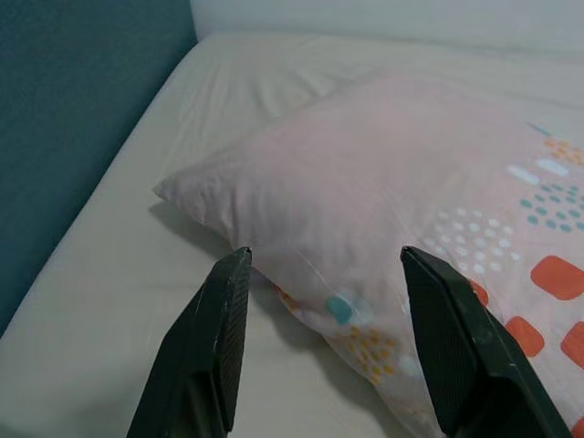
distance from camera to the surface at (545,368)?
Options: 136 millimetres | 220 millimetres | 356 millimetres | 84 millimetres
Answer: 220 millimetres
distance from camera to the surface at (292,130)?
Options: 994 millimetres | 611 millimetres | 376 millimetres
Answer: 376 millimetres
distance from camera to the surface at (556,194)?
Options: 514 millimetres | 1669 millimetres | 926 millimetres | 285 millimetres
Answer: 285 millimetres
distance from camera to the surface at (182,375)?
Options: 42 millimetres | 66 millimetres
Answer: 66 millimetres
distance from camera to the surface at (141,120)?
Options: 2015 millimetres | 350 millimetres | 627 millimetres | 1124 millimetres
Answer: 627 millimetres
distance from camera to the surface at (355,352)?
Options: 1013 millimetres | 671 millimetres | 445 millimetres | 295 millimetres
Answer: 295 millimetres
